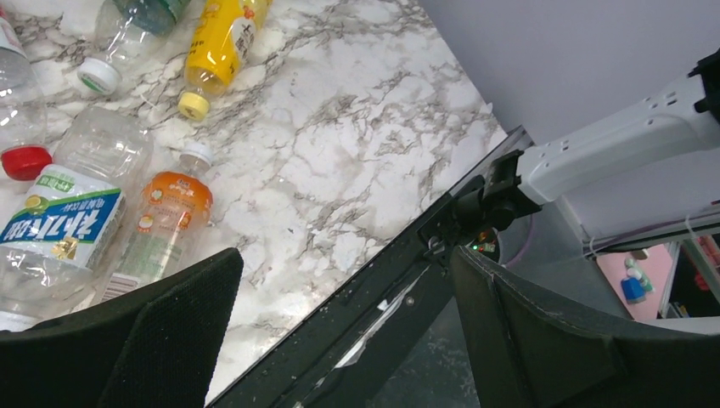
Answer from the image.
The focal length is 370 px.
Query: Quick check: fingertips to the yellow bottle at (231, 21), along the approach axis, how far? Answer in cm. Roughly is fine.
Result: About 36 centimeters.
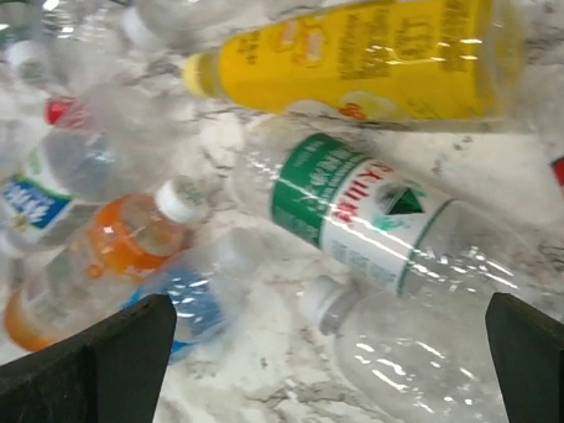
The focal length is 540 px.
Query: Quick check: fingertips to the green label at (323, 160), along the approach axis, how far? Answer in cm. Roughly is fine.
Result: About 14 centimeters.
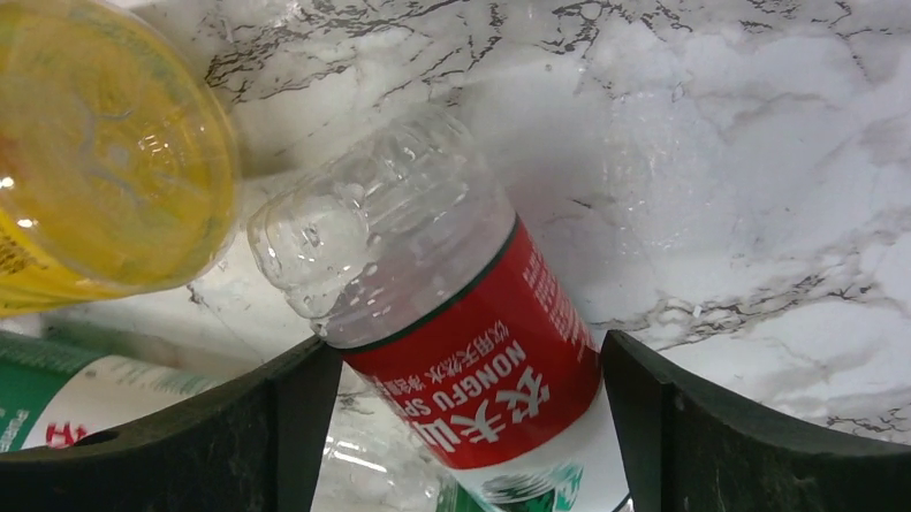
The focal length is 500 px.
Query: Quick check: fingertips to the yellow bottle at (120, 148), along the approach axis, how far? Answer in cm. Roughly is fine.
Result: About 1 centimeter.
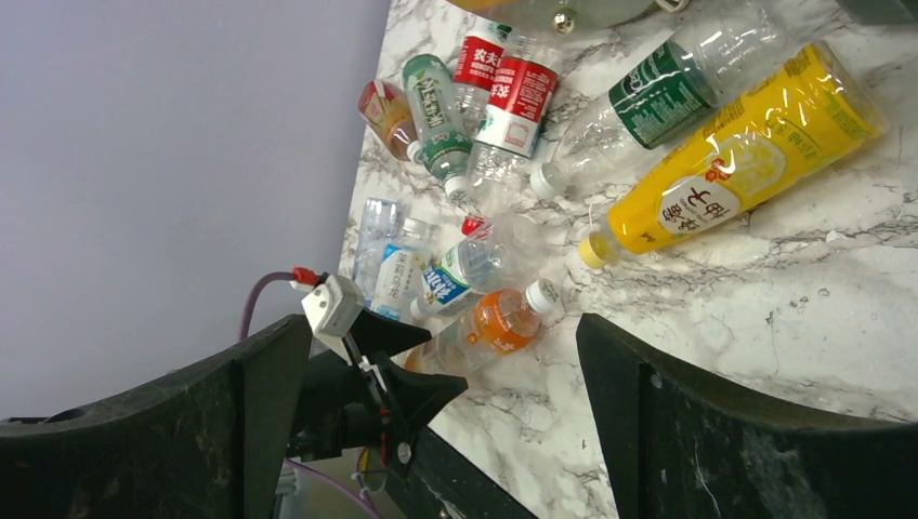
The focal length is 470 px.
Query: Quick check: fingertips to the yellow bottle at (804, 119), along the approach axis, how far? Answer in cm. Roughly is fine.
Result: About 15 centimeters.
